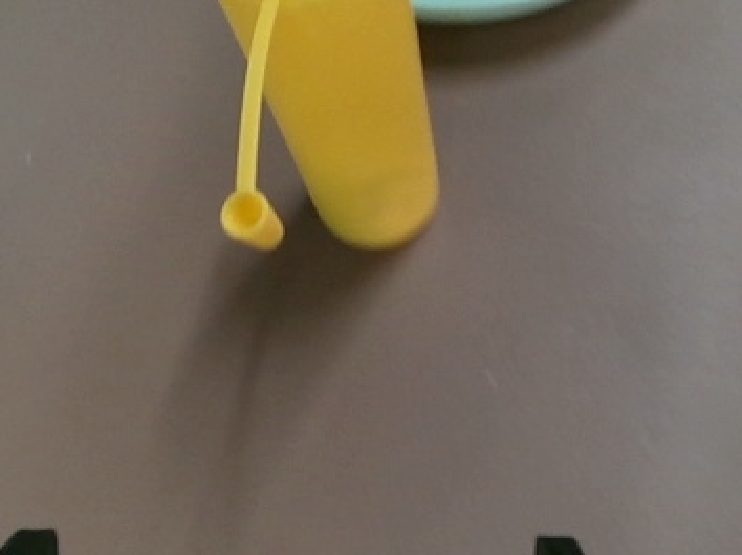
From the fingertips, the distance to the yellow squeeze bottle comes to 11.2 centimetres.
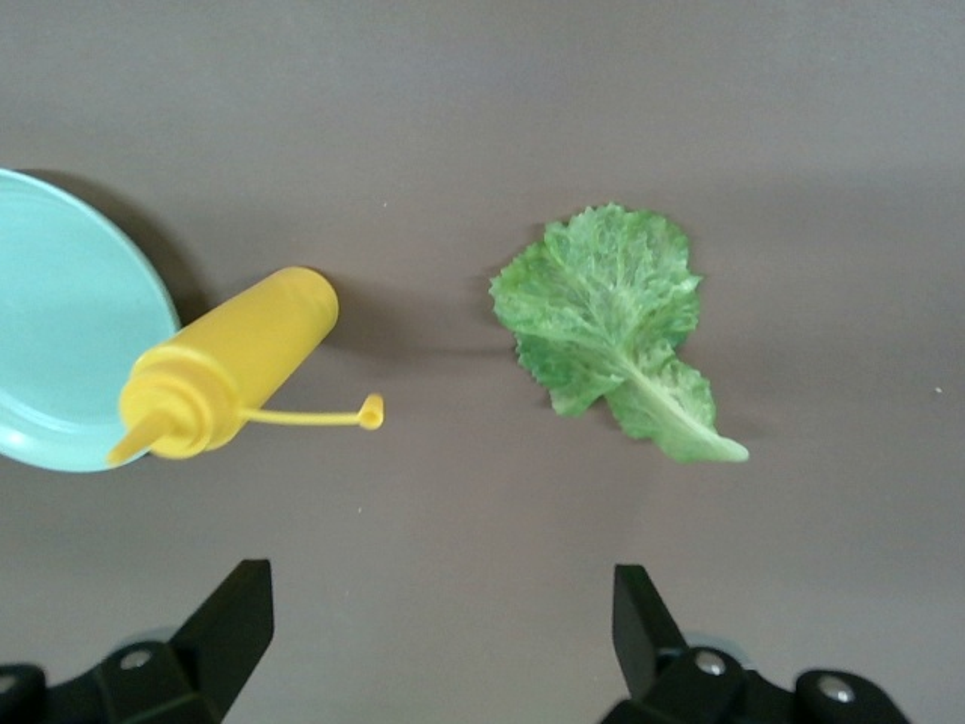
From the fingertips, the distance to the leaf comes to 20.0 centimetres.
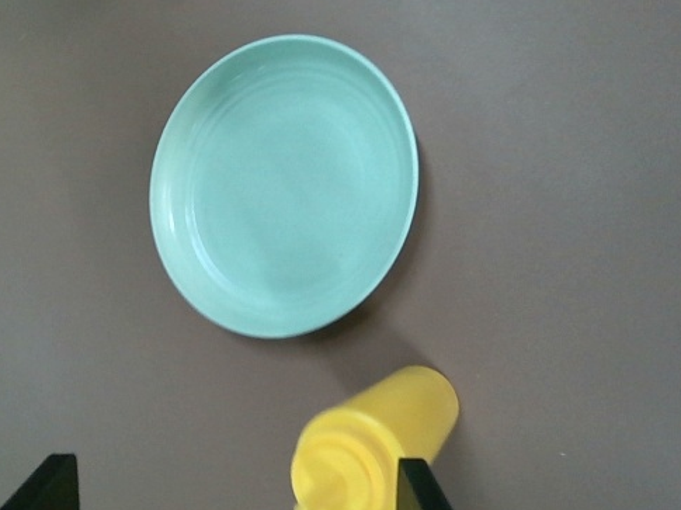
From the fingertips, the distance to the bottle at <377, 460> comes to 6.1 centimetres.
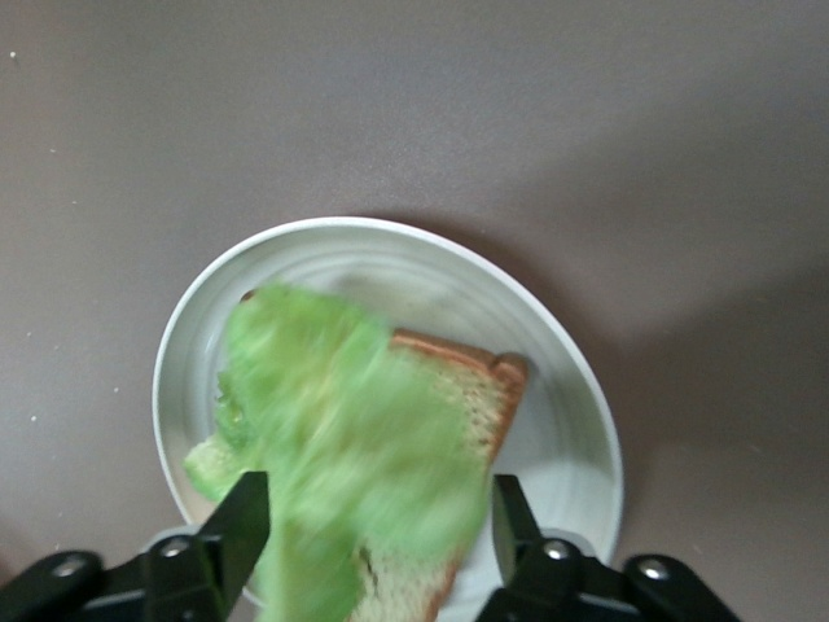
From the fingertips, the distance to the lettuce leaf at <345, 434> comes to 3.0 centimetres.
